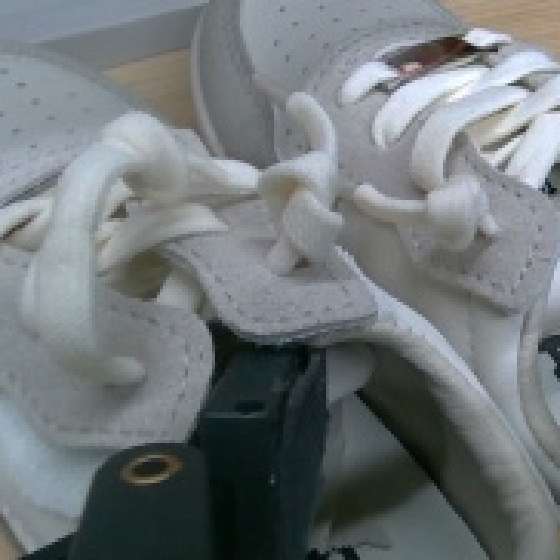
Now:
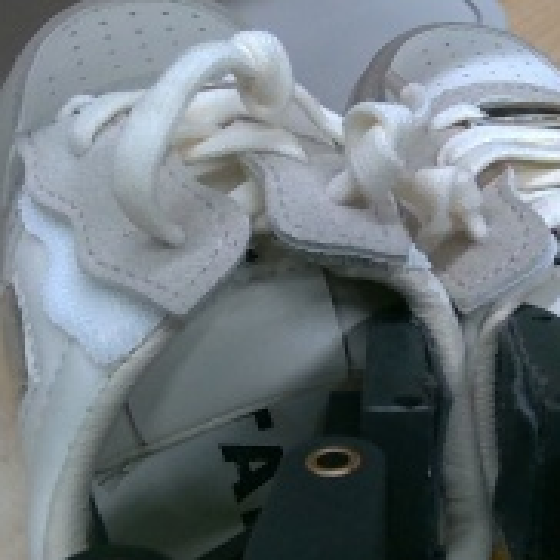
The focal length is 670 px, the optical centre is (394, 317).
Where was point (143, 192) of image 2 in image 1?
moved
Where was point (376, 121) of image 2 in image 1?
moved
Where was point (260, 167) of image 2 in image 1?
moved
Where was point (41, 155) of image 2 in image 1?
moved
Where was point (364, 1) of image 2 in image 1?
out of view
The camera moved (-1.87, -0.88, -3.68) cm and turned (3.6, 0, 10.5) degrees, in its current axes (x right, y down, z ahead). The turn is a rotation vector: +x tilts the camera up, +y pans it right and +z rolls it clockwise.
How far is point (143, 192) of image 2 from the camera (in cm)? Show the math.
In image 1: it moved, so can't triangulate
Depth by eye ≈ 8.2 cm
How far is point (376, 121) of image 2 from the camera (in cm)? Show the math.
In image 1: it moved, so can't triangulate
Depth by eye ≈ 9.7 cm
